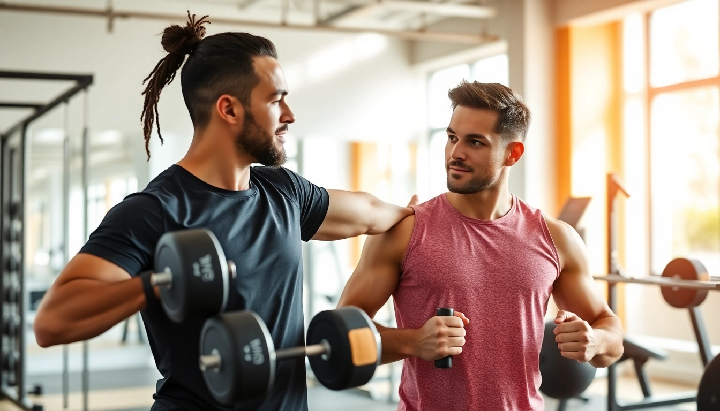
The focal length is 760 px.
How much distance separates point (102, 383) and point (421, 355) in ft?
16.6

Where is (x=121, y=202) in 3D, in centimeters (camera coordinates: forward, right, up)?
(155, -49, 1)

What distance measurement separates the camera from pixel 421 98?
27.7 ft

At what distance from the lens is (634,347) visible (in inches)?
178

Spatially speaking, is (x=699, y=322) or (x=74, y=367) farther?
(x=74, y=367)

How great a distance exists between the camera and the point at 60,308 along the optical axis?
138 cm

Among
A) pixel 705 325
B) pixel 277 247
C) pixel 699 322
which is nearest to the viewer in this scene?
pixel 277 247

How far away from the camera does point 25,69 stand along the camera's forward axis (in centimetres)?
656

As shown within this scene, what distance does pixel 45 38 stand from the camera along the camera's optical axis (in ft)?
21.9

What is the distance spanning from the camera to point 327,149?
22.9 feet

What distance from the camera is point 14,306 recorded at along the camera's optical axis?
18.2ft

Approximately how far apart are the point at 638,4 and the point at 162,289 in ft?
18.4

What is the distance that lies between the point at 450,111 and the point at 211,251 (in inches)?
42.7

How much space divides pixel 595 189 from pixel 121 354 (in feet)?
14.8

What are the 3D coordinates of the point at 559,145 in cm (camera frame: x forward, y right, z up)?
(678, 178, 54)

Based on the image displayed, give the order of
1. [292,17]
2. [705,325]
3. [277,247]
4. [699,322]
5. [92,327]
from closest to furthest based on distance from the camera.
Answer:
1. [92,327]
2. [277,247]
3. [699,322]
4. [705,325]
5. [292,17]

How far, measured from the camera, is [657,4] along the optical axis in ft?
20.0

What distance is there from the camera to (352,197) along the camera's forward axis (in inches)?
81.5

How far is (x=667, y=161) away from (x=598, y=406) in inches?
97.0

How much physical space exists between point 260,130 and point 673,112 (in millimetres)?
5808

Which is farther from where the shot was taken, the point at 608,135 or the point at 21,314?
the point at 608,135

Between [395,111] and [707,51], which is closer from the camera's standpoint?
[707,51]

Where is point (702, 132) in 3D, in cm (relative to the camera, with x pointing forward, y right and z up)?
(637, 287, 61)
